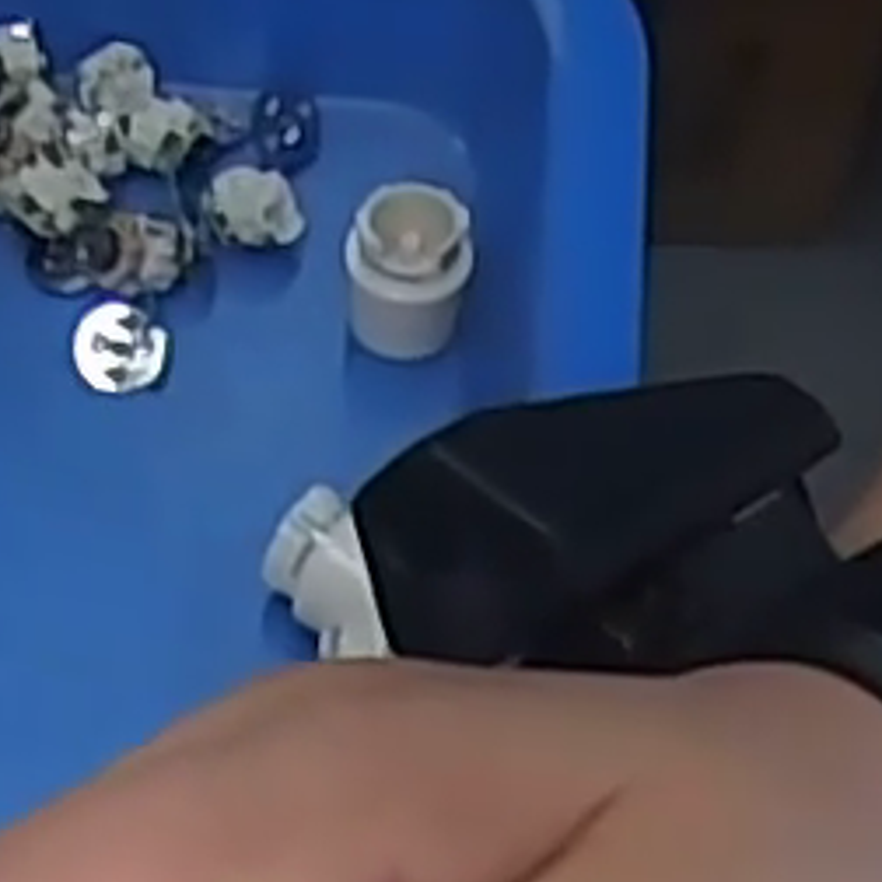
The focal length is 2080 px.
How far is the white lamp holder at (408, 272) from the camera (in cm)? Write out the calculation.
Opposite edges: (406, 180), (406, 363)
Physical size ≈ 3.2 cm
Size in pixels = 363 - 180 = 183 px
Depth = focal length * physical size / size in pixels = 2080 * 3.2 / 183 = 36.4 cm
